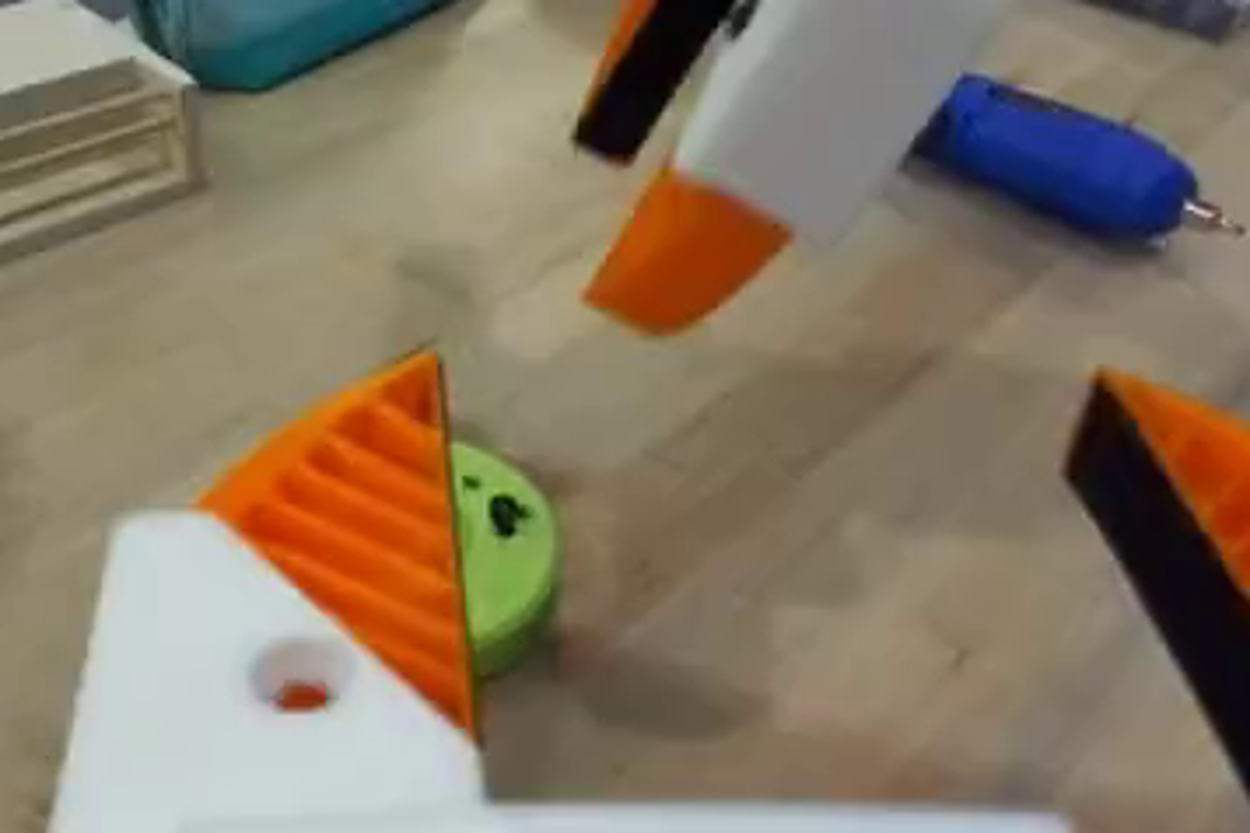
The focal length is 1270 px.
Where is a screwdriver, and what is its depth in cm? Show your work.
Position in the image: (1027, 145)
Edge pixels: (1064, 223), (1106, 119)
Size in pixels = sqrt((1106 - 1064)^2 + (223 - 119)^2) = 112 px
Actual size ≈ 4.7 cm
Depth = focal length * actual size / size in pixels = 1270 * 4.7 / 112 = 53.3 cm
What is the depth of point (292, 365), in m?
0.460
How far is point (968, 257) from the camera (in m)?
0.546
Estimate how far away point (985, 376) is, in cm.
47.9
